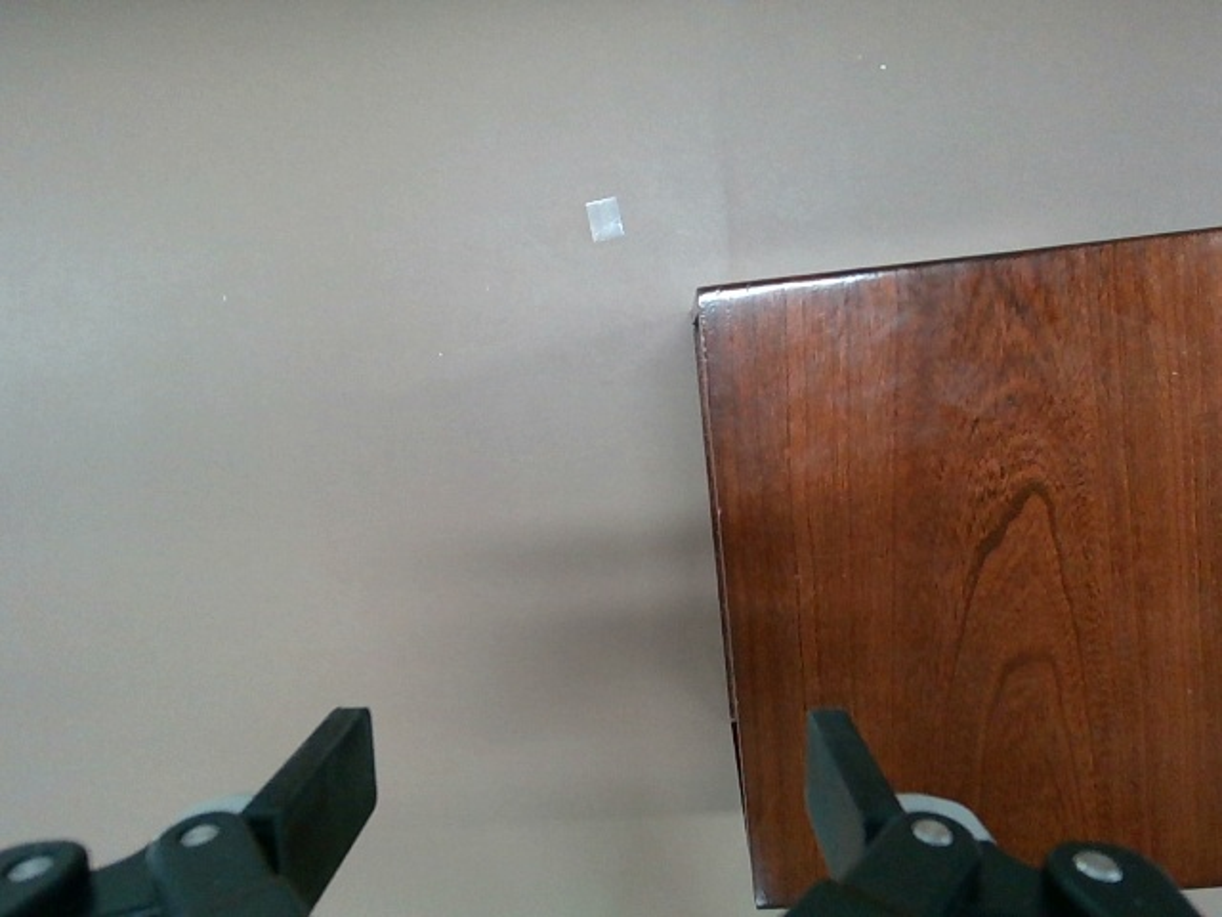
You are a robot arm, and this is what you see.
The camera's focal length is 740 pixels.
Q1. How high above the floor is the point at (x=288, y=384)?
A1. Relative to the floor, the height of the point at (x=288, y=384) is 0 mm.

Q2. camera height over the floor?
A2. The camera is 586 mm above the floor.

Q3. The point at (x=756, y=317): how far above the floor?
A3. Measured up from the floor, the point at (x=756, y=317) is at 211 mm.

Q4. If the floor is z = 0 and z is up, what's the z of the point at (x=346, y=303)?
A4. The point at (x=346, y=303) is 0 mm above the floor.

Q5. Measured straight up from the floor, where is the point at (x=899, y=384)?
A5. Measured up from the floor, the point at (x=899, y=384) is at 210 mm.

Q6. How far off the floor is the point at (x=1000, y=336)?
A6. Relative to the floor, the height of the point at (x=1000, y=336) is 209 mm.

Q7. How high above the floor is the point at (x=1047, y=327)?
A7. The point at (x=1047, y=327) is 209 mm above the floor.

